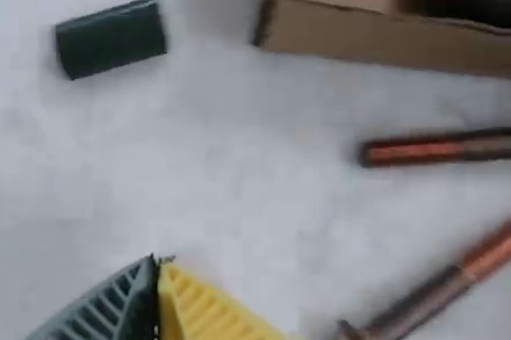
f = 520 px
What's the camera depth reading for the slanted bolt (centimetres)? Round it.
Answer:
15
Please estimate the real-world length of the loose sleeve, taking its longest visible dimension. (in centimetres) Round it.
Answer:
3
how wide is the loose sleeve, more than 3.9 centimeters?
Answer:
no
